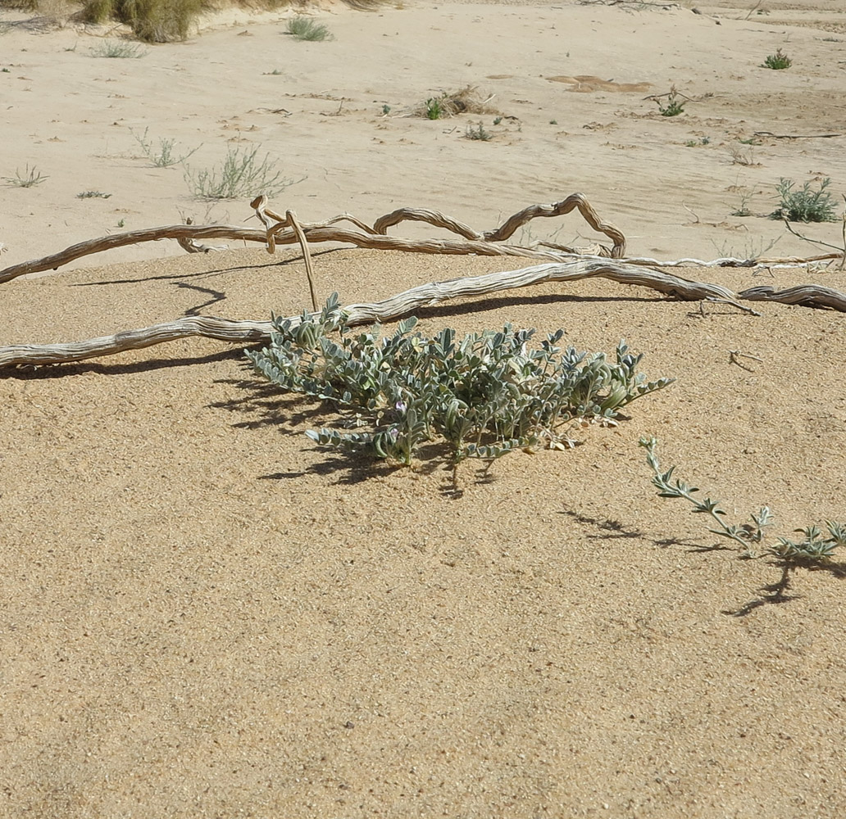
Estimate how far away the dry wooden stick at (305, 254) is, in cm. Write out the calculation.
Opposite edges: (291, 210), (319, 308)
Physical size ≈ 31.3 cm
Size in the image = √((319 − 291)² + (308 − 210)²) = 102 px
Focal length ≈ 1010 px
Depth = focal length × physical size ÷ size in the image = 1010 × 31.3 ÷ 102 = 309.9 cm
